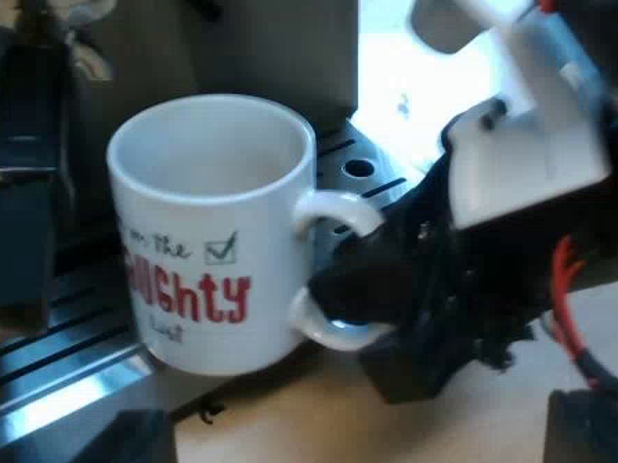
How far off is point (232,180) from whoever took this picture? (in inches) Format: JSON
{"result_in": 14.4}
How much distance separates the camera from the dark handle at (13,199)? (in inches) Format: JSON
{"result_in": 9.3}
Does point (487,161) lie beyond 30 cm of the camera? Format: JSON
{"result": false}
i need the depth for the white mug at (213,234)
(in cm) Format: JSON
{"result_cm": 30.5}
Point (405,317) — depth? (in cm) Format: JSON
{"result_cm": 24.2}
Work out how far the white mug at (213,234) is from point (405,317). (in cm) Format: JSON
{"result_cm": 9.2}
